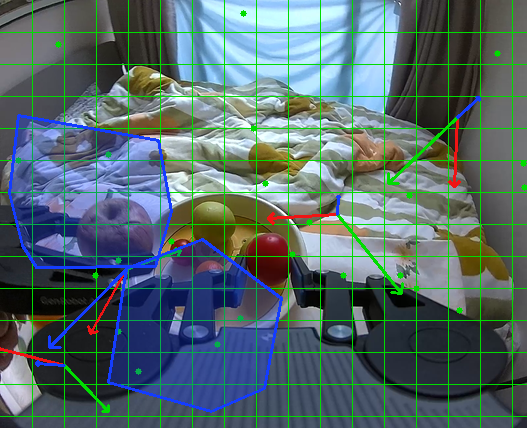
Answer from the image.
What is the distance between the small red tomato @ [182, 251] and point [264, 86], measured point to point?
About 104.9 cm.

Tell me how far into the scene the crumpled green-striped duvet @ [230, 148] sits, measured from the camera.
About 72.2 cm.

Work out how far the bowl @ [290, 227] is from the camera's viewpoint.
About 28.7 cm.

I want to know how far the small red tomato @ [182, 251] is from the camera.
About 26.5 cm.

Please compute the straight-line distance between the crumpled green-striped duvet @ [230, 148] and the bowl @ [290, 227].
About 49.3 cm.

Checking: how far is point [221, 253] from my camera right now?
About 29.1 cm.

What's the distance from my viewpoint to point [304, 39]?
About 112.6 cm.

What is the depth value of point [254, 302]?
About 24.6 cm.

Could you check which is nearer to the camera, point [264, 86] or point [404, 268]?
Point [404, 268].

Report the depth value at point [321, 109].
About 102.6 cm.

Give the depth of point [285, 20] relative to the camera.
About 107.6 cm.

